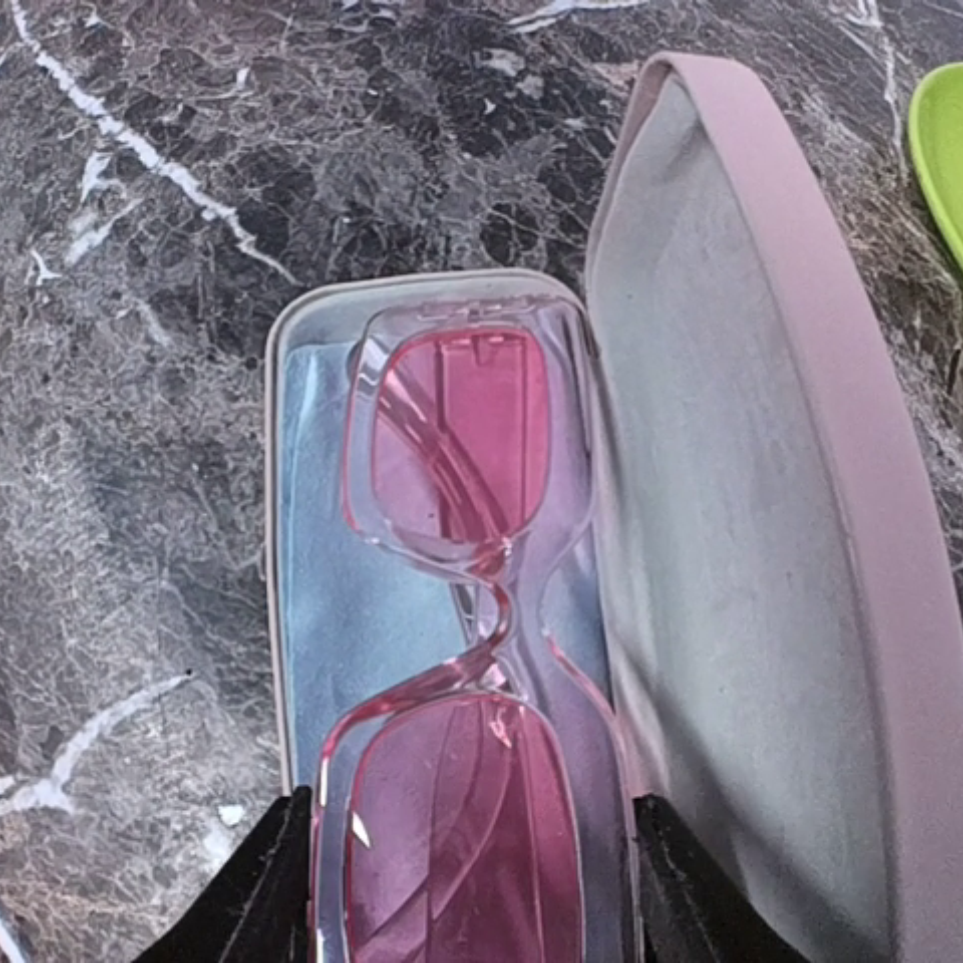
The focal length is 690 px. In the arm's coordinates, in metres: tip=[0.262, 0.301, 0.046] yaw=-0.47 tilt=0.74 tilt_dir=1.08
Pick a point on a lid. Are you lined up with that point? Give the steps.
Lid: at (793, 693)
Going straight down, the gripper lands at: (471, 831)
Offset right in the picture ~ 0.036 m
Offset up in the picture ~ 0.019 m
Picture right, in the arm's axes = (cos(yaw), sin(yaw)) = (cos(-0.47), sin(-0.47)) = (0.892, -0.453)
Picture up, in the arm's axes = (-sin(yaw), cos(yaw)) = (0.453, 0.892)
Move = offset right * picture right + offset up * picture up = 0.036 * (0.892, -0.453) + 0.019 * (0.453, 0.892) = (0.041, 0.001) m
New position = tip + move = (0.262, 0.301) + (0.041, 0.001) = (0.303, 0.302) m
Distance to move = sqrt(0.041**2 + 0.001**2) = 0.041 m
Lined up (within 0.02 m)? 0.041 >= 0.02, so no
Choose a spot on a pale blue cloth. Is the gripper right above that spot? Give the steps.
Pale blue cloth: at (370, 620)
Going straight down, the gripper lands at: (471, 831)
Offset right in the picture ~ -0.019 m
Offset up in the picture ~ 0.035 m
Picture right, in the arm's axes = (cos(yaw), sin(yaw)) = (cos(-0.47), sin(-0.47)) = (0.892, -0.453)
Picture up, in the arm's axes = (-sin(yaw), cos(yaw)) = (0.453, 0.892)
Move = offset right * picture right + offset up * picture up = -0.019 * (0.892, -0.453) + 0.035 * (0.453, 0.892) = (-0.001, 0.040) m
New position = tip + move = (0.262, 0.301) + (-0.001, 0.040) = (0.261, 0.341) m
Distance to move = sqrt((-0.001)**2 + 0.040**2) = 0.040 m
Lined up (within 0.02 m)? 0.040 >= 0.02, so no
